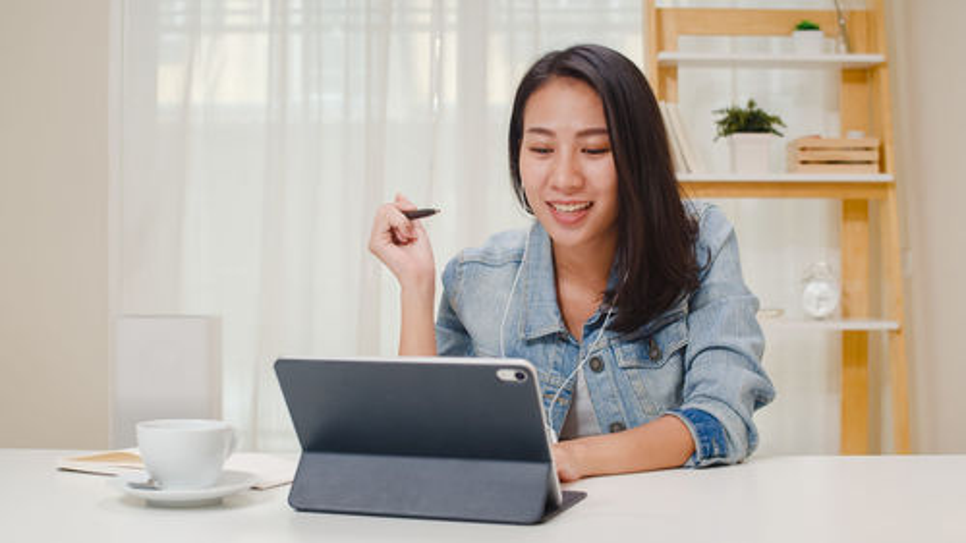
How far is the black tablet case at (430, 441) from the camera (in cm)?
91.8
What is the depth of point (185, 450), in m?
0.96
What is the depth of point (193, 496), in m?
0.95
